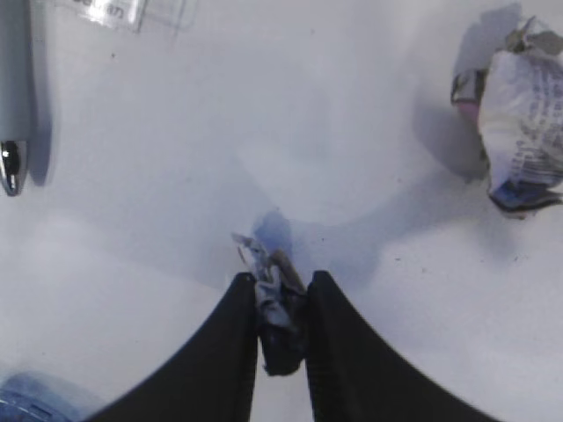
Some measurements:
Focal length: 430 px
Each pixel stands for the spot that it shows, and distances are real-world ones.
<question>From pixel [286, 154], how far is pixel [54, 322]? Answer in a sentence.</question>
<answer>In the real scene, pixel [286, 154] and pixel [54, 322] are separated by 9.2cm, point to point.</answer>
<question>What depth would a depth sensor at the camera report for the desk at pixel [265, 132]? Answer in a sentence.</question>
<answer>The distance from the camera to the desk at pixel [265, 132] is 12.2cm.</answer>
<question>For this image, is pixel [21, 389] less than 22cm away from the camera? Answer yes or no.</question>
<answer>Yes.</answer>
<question>distance from camera to pixel [158, 94]? Answer in a sentence.</question>
<answer>Looking through the camera, pixel [158, 94] is about 12.0cm away.</answer>
